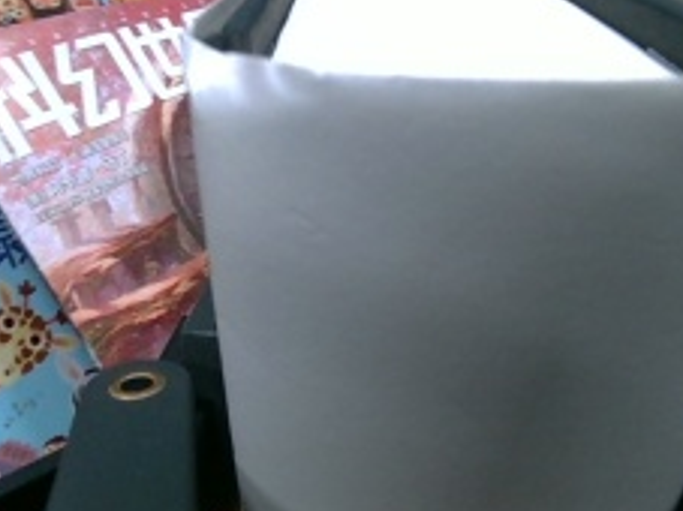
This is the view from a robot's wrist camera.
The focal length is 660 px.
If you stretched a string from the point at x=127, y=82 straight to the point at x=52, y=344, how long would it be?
About 13 centimetres.
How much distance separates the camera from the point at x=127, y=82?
About 32 centimetres.
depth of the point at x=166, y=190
About 32 centimetres.
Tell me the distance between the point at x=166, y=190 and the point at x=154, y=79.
About 6 centimetres.
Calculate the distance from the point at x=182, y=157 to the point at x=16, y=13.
About 10 centimetres.
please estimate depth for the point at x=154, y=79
About 33 centimetres.
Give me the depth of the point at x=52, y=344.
About 32 centimetres.
